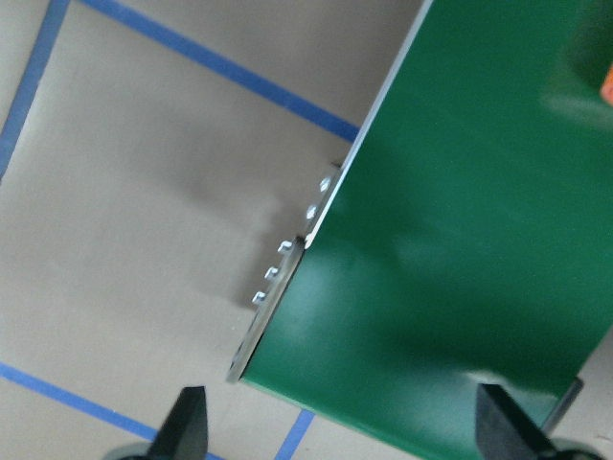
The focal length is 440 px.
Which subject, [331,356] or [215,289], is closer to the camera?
[331,356]

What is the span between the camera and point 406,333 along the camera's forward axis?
0.705ft

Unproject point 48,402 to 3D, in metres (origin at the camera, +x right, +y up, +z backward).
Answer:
(-0.176, -0.116, -0.295)

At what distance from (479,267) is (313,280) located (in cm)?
7.8

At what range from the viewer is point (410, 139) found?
19.7 cm

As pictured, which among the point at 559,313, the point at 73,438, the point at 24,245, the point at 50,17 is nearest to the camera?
the point at 559,313

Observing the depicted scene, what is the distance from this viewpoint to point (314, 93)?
0.261m

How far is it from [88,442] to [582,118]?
0.351 m

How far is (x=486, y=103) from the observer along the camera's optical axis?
7.65 inches

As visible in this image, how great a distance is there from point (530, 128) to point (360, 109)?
9.8 cm

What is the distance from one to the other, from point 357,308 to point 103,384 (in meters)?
0.191

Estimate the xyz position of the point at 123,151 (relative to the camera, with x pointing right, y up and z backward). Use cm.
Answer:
(-11.2, 4.7, -26.5)

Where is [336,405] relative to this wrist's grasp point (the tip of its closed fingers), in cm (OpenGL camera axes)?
(0.1, -3.0, -6.1)

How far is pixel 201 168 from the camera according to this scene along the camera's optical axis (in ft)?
0.879

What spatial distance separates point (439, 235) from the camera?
20.6cm

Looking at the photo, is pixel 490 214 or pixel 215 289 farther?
pixel 215 289

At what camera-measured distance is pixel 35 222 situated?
272 millimetres

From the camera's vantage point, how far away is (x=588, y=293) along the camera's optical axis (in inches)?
8.34

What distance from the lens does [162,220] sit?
27.4 centimetres

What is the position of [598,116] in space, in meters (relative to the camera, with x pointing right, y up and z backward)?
(0.128, 0.050, -0.196)

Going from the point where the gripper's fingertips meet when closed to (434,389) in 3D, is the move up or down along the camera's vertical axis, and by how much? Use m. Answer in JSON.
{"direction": "down", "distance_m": 0.021}

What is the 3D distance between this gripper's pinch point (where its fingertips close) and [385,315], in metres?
0.060

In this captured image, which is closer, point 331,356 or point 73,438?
point 331,356

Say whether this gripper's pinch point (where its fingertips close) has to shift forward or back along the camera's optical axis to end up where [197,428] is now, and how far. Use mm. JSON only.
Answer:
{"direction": "back", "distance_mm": 27}

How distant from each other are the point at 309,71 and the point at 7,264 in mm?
222

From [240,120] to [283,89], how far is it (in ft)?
0.102

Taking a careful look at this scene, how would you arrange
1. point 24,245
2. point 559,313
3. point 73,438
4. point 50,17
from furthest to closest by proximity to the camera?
point 73,438, point 24,245, point 50,17, point 559,313
